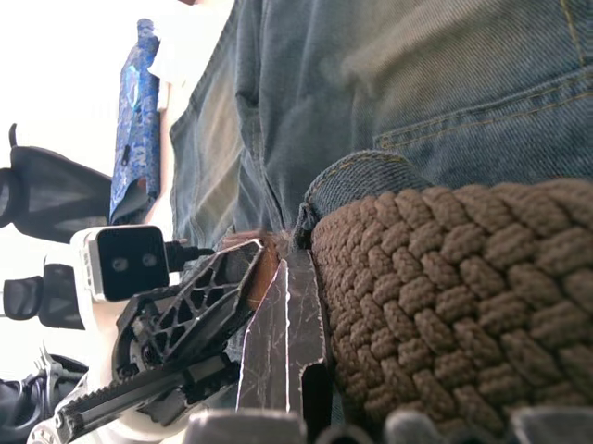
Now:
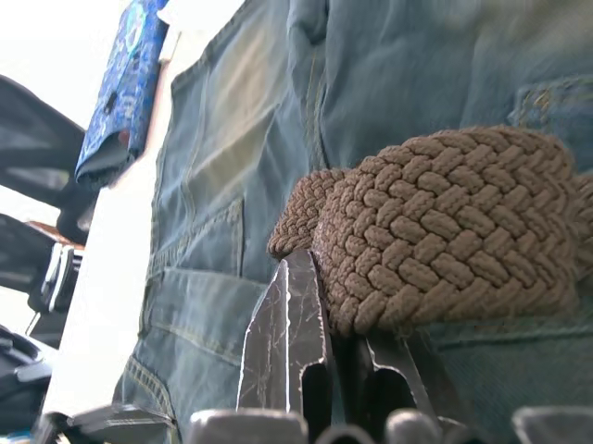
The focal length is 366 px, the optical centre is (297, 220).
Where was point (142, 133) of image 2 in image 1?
[156, 177]
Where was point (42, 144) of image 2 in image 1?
[77, 197]
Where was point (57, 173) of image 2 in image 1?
[96, 218]
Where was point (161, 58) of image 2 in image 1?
[159, 108]
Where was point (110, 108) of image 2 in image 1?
[126, 160]
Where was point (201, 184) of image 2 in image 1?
[204, 216]
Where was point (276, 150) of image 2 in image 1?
[247, 186]
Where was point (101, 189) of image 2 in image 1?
hidden
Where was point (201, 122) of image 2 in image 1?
[197, 164]
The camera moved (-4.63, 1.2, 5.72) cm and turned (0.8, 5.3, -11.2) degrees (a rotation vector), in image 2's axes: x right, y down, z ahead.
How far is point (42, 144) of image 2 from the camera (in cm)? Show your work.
Same point in image 1: (77, 197)
Lens distortion: small
Corrected for the turn = (77, 197) rotated by (-0.8, -5.3, 11.2) degrees = (38, 153)
Parallax in y = 153 - 144 = 9 px, too small to triangulate
Depth by eye: about 97.2 cm
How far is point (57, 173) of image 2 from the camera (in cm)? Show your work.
Same point in image 1: (96, 218)
Lens distortion: small
Corrected for the turn = (96, 218) rotated by (-0.8, -5.3, 11.2) degrees = (54, 178)
Parallax in y = 178 - 173 = 5 px, too small to triangulate
Depth by eye: about 103.7 cm
